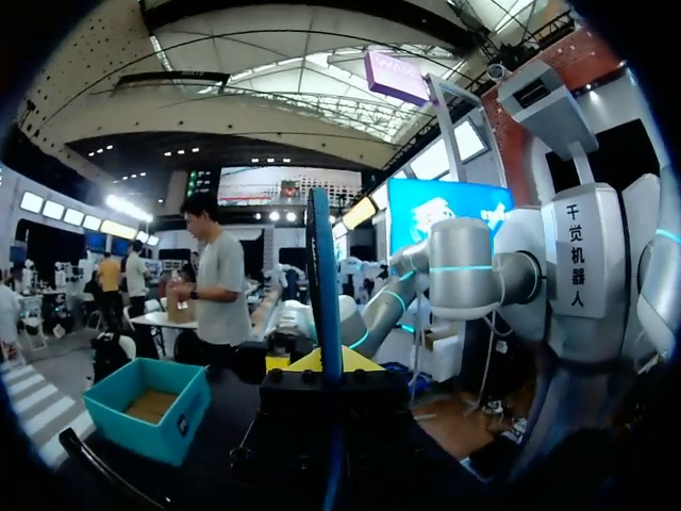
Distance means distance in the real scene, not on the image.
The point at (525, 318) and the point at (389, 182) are 1.19 m apart.
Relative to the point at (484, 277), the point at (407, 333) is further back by 3.52 m.
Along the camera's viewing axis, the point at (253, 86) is 4.46 m out.
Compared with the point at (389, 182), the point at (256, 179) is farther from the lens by 5.01 m.
